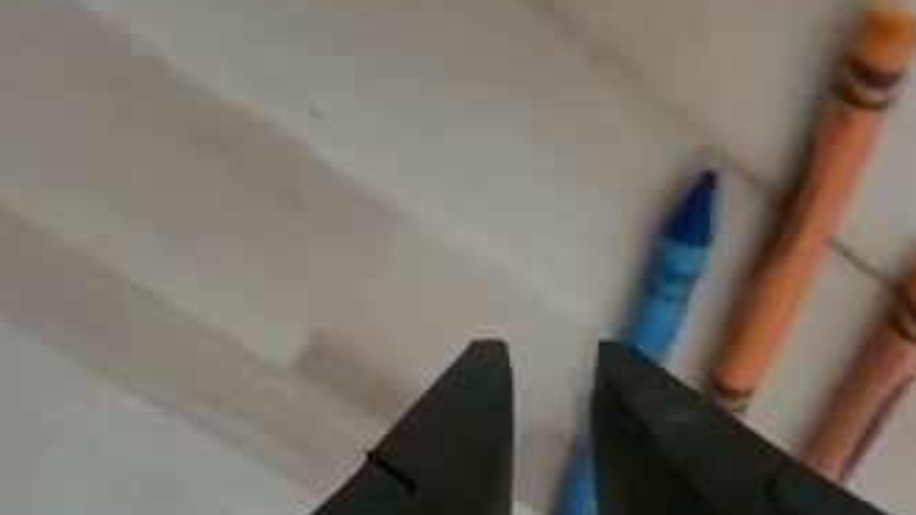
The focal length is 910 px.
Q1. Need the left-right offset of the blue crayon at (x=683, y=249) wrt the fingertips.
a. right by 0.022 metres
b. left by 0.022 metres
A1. a

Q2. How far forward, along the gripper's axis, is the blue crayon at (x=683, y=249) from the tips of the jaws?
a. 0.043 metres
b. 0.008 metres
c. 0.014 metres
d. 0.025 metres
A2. a

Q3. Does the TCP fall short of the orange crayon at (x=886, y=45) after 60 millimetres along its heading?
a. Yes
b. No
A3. b

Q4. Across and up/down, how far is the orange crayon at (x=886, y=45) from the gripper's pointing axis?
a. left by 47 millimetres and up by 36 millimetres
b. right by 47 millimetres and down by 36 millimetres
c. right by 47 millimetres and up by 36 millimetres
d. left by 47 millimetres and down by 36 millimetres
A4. c

